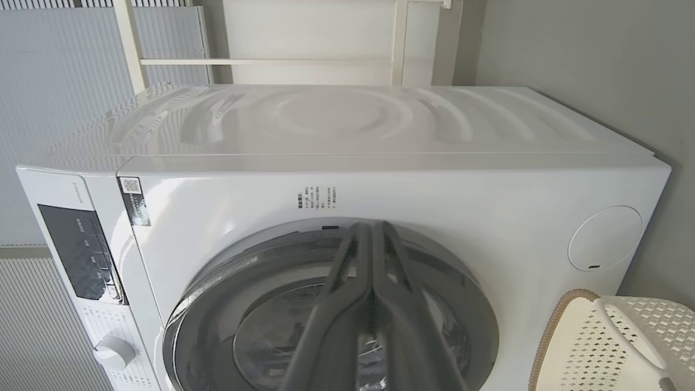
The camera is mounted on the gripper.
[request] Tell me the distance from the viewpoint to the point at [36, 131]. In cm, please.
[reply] 118.7 cm
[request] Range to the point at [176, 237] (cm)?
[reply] 45.9 cm
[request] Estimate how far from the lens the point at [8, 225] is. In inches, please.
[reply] 53.9 in
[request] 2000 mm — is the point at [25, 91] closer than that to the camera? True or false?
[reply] true
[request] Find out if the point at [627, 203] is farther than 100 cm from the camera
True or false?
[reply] false
